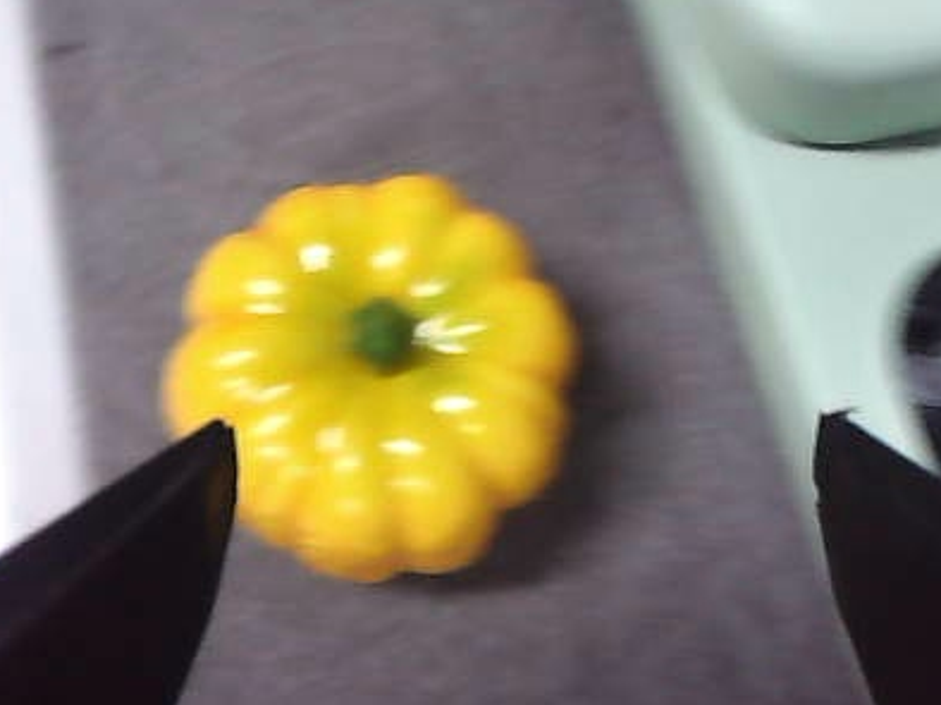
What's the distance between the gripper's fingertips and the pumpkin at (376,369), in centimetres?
The pumpkin at (376,369) is 8.8 centimetres away.
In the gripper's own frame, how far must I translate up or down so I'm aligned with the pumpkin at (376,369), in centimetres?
Shift 3.3 centimetres down.
